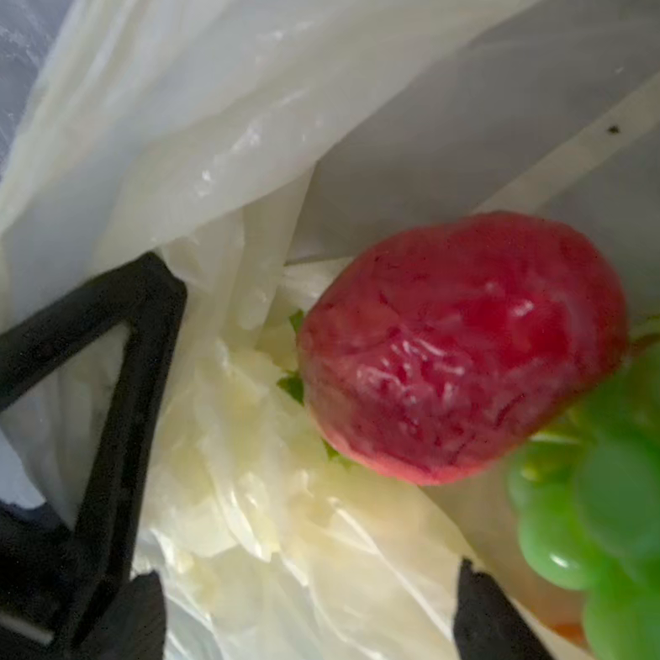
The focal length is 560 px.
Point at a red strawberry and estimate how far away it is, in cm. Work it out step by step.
Location: (456, 352)
Endpoints: (324, 434), (589, 240)
Size in pixels = sqrt((589 - 324)^2 + (434 - 240)^2) = 328 px
Real size: about 6.1 cm
Depth = focal length * real size / size in pixels = 560 * 6.1 / 328 = 10.4 cm
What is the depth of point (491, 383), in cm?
10.1
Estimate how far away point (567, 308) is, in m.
0.096
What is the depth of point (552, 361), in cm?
9.9
